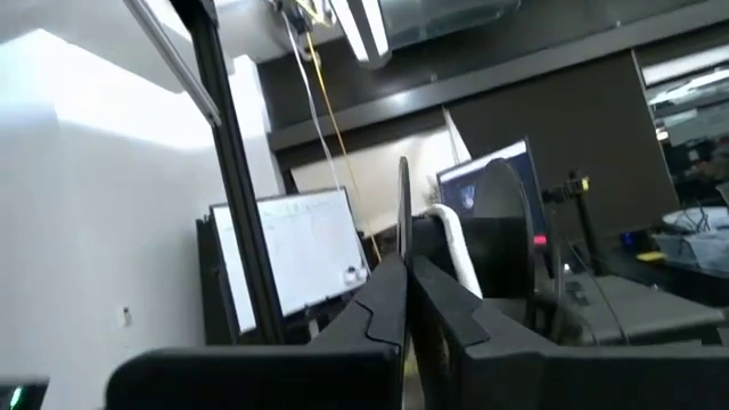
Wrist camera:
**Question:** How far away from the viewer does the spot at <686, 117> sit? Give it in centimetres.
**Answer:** 318.7 cm

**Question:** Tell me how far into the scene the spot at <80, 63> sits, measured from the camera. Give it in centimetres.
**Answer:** 261.1 cm

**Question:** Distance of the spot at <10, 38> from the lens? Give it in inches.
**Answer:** 94.1 in

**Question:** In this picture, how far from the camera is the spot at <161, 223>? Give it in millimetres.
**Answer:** 2849 mm

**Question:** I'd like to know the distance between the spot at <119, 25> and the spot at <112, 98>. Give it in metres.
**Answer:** 0.533 m

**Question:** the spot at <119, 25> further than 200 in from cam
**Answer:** no

